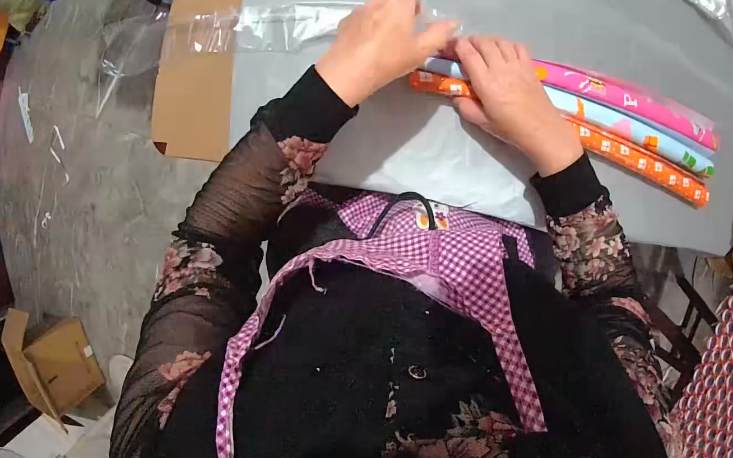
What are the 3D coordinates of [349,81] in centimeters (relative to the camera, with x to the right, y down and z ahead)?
(-1.4, -12.0, 26.3)

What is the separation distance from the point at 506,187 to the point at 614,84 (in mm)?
193

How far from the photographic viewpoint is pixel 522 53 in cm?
29.8

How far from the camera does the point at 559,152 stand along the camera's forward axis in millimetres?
288

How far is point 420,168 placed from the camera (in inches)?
15.47

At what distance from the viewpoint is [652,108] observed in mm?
301

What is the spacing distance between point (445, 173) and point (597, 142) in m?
0.192

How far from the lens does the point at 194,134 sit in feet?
1.346

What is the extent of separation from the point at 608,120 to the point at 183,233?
1.561 feet

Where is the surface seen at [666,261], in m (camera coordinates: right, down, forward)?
(0.920, 0.100, 0.762)

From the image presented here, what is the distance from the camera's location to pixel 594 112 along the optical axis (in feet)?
1.051

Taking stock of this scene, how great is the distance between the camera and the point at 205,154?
417mm

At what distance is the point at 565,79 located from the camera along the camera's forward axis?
1.022 feet

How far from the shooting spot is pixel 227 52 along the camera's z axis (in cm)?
37.9

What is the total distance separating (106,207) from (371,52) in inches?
48.09

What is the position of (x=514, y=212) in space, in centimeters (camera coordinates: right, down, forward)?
(18.2, -2.1, 40.0)
